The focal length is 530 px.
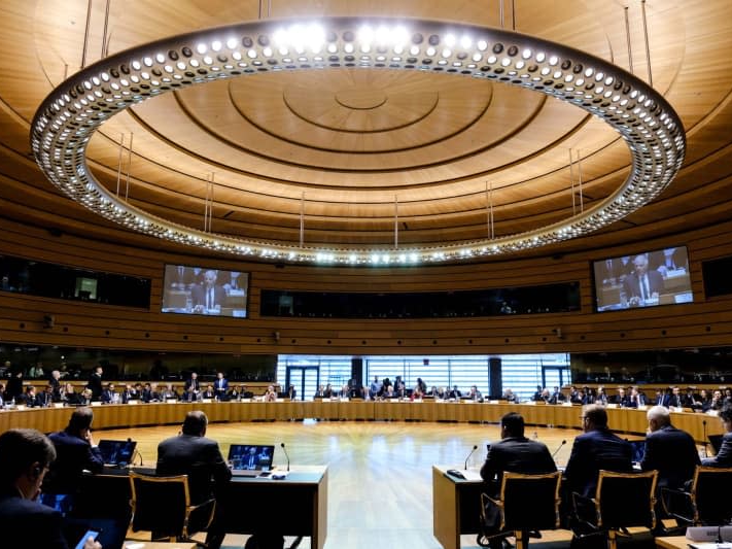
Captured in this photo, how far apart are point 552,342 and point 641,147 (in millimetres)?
11266

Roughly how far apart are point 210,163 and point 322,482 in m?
7.59

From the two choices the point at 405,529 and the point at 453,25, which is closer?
the point at 453,25

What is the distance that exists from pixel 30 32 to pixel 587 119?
794 centimetres

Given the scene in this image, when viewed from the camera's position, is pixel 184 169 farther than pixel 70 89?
Yes

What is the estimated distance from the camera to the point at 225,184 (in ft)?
39.8

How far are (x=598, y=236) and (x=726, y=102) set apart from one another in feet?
24.6

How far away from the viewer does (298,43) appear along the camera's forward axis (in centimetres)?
443

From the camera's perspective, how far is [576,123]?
28.7ft

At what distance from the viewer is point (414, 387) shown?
64.0 ft

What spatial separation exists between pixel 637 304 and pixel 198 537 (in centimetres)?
1394

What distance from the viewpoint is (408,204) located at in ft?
45.1

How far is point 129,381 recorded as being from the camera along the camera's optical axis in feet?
54.2

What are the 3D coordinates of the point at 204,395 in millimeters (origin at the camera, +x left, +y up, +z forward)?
(4992, -3722, 16441)

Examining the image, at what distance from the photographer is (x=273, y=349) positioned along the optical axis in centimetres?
1817

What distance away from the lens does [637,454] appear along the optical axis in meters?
5.33

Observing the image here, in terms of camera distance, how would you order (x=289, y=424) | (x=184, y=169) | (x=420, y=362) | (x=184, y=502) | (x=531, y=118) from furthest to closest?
(x=420, y=362), (x=289, y=424), (x=184, y=169), (x=531, y=118), (x=184, y=502)

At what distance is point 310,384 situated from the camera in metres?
20.1

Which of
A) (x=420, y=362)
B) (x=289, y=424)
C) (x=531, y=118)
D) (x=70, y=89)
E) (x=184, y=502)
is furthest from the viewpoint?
(x=420, y=362)

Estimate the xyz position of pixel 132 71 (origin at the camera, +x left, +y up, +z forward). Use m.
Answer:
(2.17, 1.88, 4.94)

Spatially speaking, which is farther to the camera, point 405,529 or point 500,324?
point 500,324

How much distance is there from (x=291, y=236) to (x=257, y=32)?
1216 centimetres

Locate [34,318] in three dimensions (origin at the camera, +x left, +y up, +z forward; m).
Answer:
(8.87, -1.18, 14.30)
